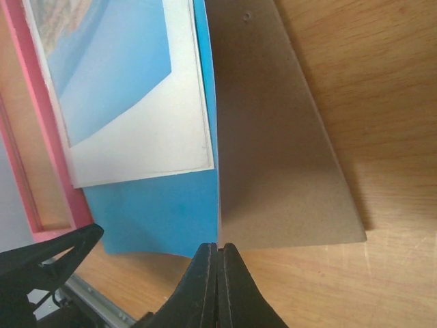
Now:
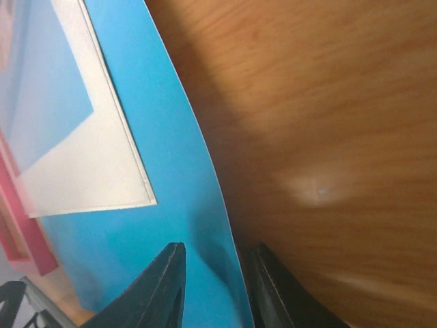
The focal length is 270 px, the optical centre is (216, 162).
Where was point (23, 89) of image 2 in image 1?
[107, 61]
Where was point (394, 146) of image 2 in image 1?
out of view
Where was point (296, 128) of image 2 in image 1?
[427, 86]
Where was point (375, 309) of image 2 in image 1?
out of view
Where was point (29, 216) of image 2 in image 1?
[77, 186]
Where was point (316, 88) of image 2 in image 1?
out of view
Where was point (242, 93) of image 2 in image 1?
[376, 59]
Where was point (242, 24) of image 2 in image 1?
[390, 0]
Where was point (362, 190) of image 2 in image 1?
out of view
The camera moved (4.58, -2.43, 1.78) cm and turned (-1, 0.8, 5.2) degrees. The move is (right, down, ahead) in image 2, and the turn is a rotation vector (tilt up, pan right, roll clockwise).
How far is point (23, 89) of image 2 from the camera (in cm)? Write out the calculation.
In image 1: (107, 61)
Lens distortion: small
Without the rotation = (107, 61) rotated by (1, -0.8, -5.2) degrees = (93, 66)
Disparity in x = 93 − 23 = 70 px
Pixels from centre = 93 − 216 = -123 px
Depth = (focal length × move right − pixels from centre × move ahead) ÷ disparity = (270 × 4.58 − (-123) × 1.78) ÷ 70 = (1236.6 − (-218.94)) ÷ 70 = 1455.54 ÷ 70 = 20.8 cm
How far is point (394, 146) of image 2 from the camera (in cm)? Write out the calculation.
In image 1: out of view, so can't triangulate
Estimated depth ≈ 5.8 cm
